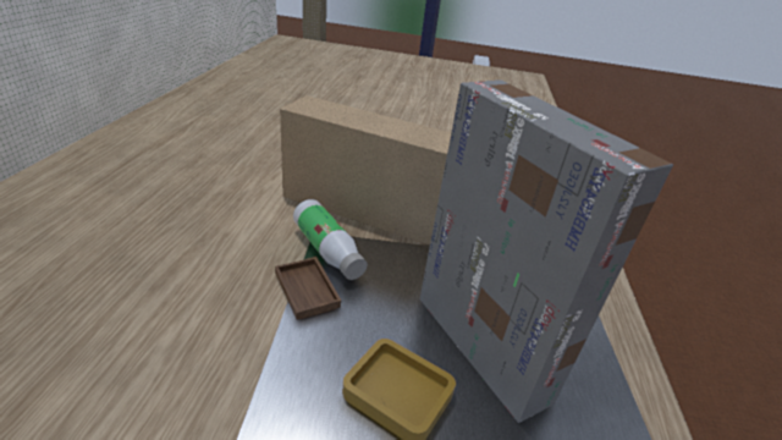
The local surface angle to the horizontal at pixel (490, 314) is 90 deg.
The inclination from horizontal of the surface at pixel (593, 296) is 90 deg.
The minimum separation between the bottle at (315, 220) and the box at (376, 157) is 31 millimeters.
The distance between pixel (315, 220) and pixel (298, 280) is 83 millimeters.
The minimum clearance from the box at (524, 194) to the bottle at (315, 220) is 72 millimeters.
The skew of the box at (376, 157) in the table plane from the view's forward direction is 71 deg.
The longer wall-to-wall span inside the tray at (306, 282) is 76 millimeters.
